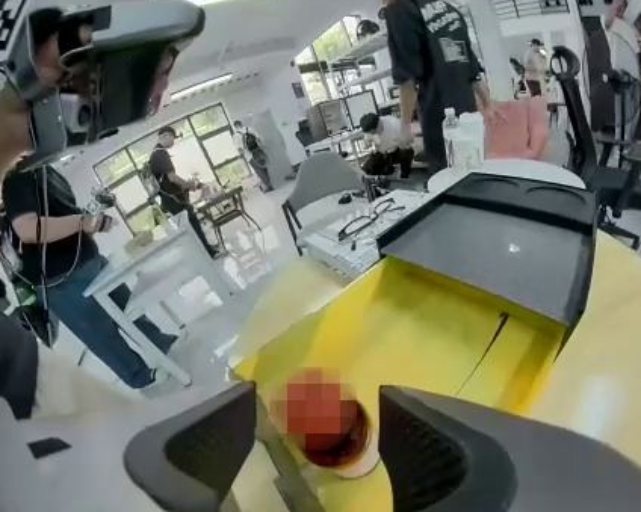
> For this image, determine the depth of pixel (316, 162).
It's 140 cm away.
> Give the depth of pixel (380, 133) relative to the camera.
Around 246 cm.
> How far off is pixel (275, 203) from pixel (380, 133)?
Straight line: 232 cm.
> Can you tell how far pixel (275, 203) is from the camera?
Depth: 418 cm.
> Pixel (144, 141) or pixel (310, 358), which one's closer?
Pixel (310, 358) is the nearer one.
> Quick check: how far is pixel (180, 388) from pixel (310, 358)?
Around 153 cm.
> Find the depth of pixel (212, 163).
I'd estimate 524 cm.
